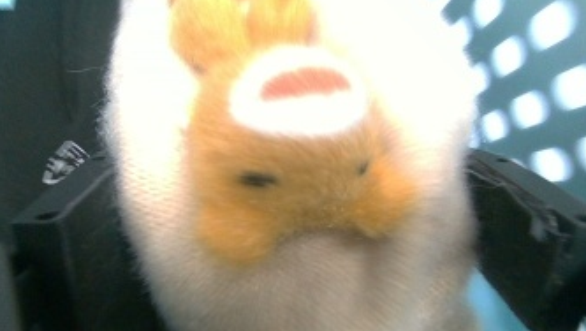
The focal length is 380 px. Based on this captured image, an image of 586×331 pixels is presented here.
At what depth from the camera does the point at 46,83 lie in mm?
124

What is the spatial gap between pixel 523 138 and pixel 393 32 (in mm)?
56

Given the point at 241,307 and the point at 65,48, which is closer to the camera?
the point at 241,307

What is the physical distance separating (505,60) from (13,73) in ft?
0.493

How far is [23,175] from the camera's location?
0.379 feet

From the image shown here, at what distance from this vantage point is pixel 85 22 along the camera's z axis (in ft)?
0.441

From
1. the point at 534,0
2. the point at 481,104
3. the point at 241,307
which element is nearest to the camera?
the point at 241,307

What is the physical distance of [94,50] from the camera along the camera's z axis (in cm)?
13.2

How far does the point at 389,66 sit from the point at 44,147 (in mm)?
109

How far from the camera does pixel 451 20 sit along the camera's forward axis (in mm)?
123

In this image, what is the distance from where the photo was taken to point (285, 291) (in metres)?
0.067

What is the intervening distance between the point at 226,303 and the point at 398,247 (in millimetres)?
33

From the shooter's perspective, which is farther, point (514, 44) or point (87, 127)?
point (87, 127)

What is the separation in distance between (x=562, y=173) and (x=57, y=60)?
155mm

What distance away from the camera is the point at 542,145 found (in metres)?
0.101

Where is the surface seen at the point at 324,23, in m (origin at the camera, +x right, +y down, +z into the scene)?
(0.006, -0.027, 0.074)

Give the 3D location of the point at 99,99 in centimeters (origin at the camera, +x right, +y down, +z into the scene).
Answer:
(-6.6, -2.2, 12.7)

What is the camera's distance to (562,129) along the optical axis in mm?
95

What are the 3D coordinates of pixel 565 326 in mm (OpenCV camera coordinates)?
(50, 29, 71)

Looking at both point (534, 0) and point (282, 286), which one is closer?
point (282, 286)

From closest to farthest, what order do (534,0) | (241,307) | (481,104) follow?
1. (241,307)
2. (534,0)
3. (481,104)

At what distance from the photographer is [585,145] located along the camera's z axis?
0.090 m
